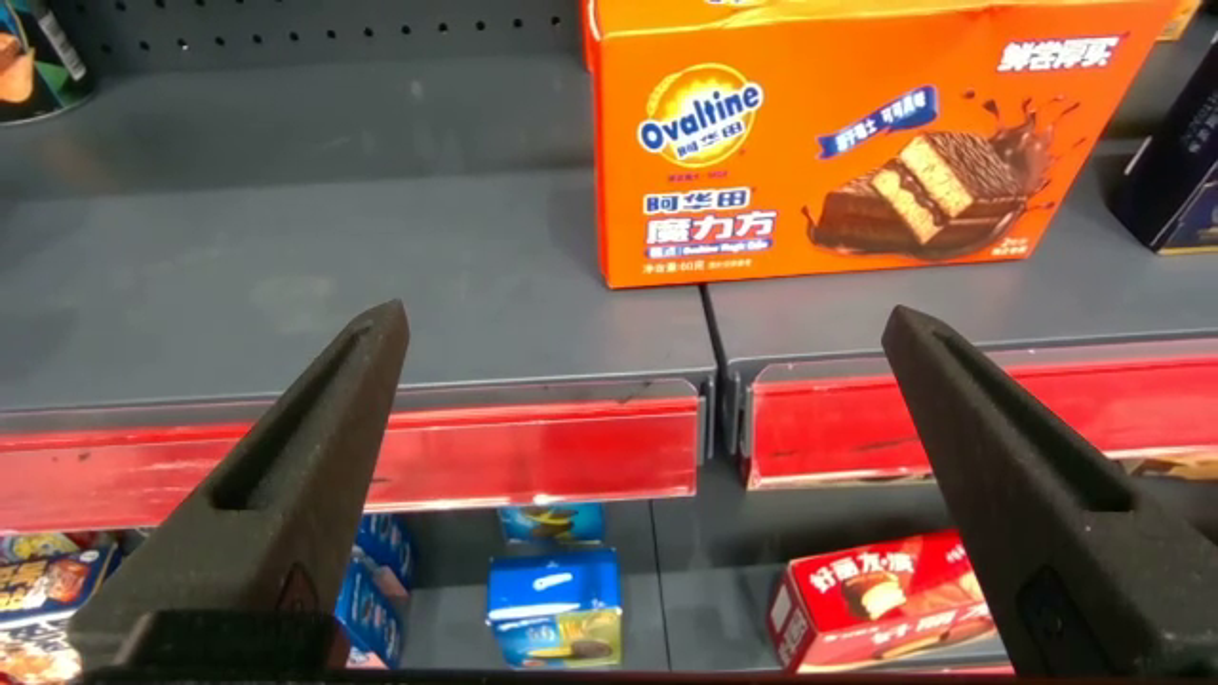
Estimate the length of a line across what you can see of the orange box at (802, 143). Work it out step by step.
True size ≈ 17.3 cm
Opposite edges: (596, 143), (1093, 143)
Size in the image = 1093 − 596 = 497 px
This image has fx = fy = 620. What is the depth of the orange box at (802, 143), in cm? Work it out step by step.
Depth = focal length × true size / size in the image = 620 × 17.3 / 497 = 21.6 cm
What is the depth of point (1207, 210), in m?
0.240
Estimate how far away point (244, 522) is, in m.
0.072
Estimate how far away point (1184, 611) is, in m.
0.064
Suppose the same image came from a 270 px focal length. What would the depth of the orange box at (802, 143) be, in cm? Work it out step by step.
Depth = focal length × true size / size in the image = 270 × 17.3 / 497 = 9.4 cm
